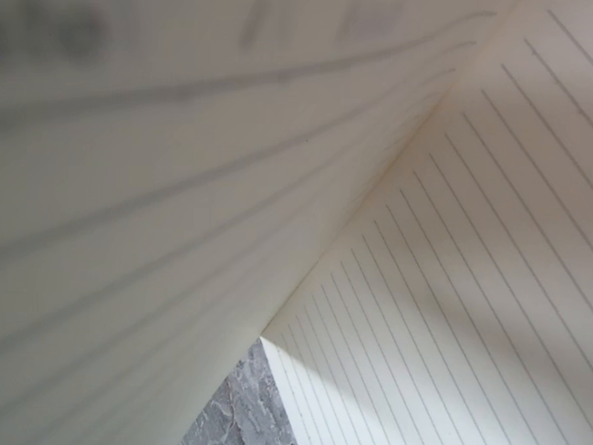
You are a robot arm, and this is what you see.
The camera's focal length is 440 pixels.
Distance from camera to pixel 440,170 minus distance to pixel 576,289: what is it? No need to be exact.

About 38 mm further away.

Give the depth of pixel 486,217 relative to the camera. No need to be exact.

Around 119 mm.

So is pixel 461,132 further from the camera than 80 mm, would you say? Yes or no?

Yes

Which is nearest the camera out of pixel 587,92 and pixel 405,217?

It looks like pixel 587,92 is nearer.

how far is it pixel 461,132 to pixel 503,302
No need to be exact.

49 mm or so.

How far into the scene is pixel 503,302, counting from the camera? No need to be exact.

Its depth is about 113 mm.

